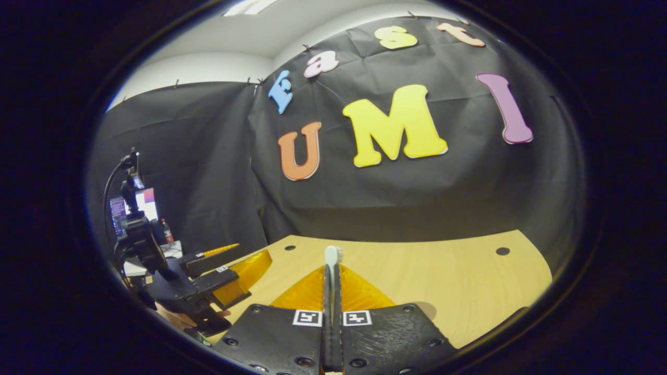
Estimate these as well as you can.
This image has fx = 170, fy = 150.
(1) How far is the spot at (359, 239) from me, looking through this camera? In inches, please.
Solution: approx. 26.3 in
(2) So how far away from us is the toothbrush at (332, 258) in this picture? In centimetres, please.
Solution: approx. 14.3 cm
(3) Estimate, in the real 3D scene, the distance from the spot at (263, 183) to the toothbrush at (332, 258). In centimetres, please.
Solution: approx. 100.1 cm
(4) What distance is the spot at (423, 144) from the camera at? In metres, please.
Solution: approx. 0.476 m
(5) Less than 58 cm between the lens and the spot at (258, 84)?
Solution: no
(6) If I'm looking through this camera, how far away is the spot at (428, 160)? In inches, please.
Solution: approx. 18.7 in
